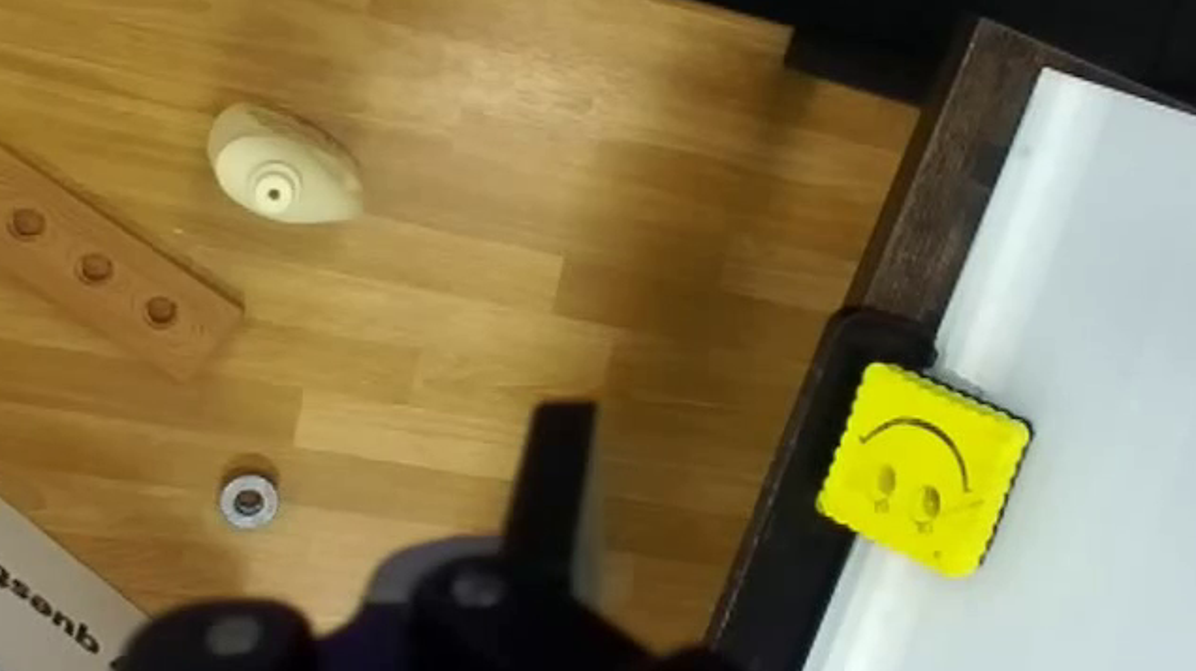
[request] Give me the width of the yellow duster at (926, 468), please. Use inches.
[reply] About 2.1 in across.
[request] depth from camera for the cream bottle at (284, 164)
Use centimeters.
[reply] Close to 49.3 cm.
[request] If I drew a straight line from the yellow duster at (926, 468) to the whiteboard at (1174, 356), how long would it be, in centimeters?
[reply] approx 7.9 cm
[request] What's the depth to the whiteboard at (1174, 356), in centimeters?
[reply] Looks like 39.7 cm.
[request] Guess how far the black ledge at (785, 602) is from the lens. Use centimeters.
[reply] Depth: 45.5 cm.
